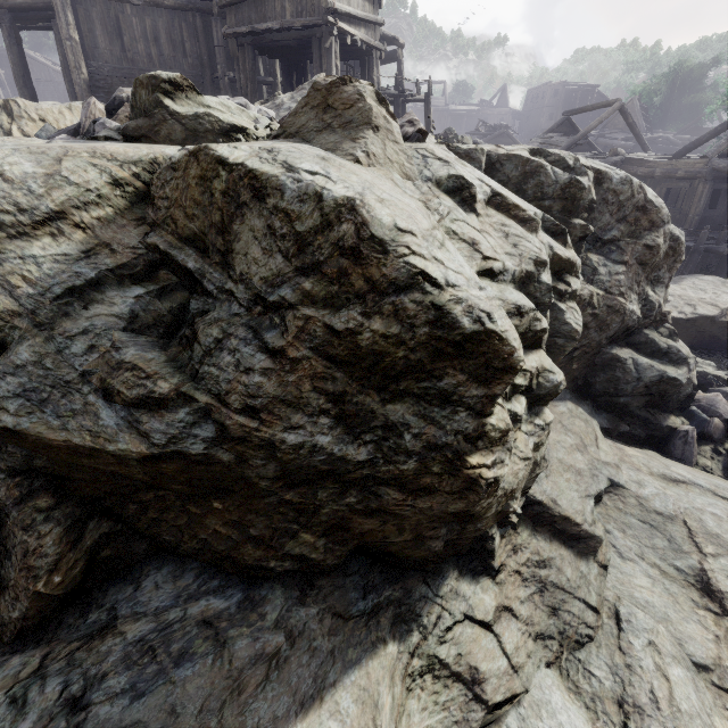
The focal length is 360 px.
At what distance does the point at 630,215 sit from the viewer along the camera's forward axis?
289 inches

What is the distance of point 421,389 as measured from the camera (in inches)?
107

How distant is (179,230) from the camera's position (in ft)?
9.17

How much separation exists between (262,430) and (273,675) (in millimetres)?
2152

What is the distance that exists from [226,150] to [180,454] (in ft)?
6.99

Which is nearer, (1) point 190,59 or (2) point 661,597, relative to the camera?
(2) point 661,597

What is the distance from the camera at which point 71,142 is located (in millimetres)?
3695

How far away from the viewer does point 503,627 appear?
421 cm

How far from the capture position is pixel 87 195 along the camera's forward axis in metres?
2.72

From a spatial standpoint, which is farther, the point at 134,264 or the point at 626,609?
the point at 626,609

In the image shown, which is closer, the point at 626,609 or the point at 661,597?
the point at 626,609

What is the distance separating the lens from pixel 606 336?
7496 millimetres

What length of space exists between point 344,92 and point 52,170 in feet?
8.37

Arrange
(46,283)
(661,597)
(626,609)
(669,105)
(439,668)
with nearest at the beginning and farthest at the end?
1. (46,283)
2. (439,668)
3. (626,609)
4. (661,597)
5. (669,105)

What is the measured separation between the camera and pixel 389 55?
71.9ft

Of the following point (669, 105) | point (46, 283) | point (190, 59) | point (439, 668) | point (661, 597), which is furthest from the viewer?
point (669, 105)

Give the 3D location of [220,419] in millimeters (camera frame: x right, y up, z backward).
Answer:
(-993, -381, -2512)

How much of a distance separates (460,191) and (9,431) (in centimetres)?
432

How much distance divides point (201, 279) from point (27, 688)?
3.21 m

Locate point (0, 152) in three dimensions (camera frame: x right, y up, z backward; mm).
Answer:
(-2752, 1598, -2756)

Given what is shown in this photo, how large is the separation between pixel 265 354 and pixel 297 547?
1840 mm

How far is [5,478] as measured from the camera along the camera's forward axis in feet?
9.37

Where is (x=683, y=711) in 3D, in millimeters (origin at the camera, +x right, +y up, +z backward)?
(3373, -3673, -3848)
